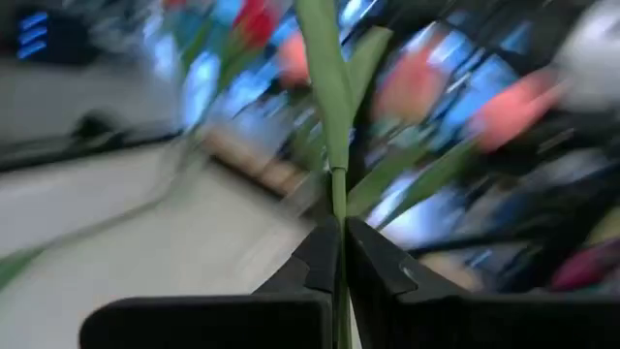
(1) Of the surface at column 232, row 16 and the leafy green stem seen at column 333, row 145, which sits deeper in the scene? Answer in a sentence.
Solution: That's the surface at column 232, row 16.
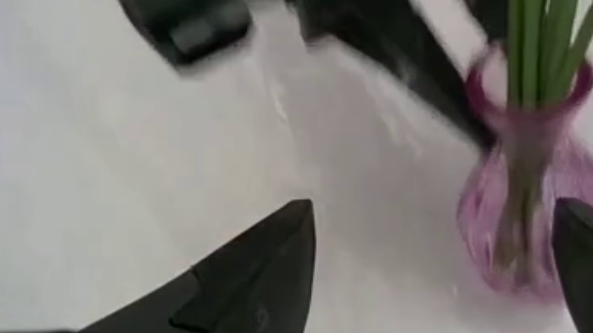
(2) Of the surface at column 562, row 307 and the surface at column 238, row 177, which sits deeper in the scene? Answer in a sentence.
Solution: That's the surface at column 238, row 177.
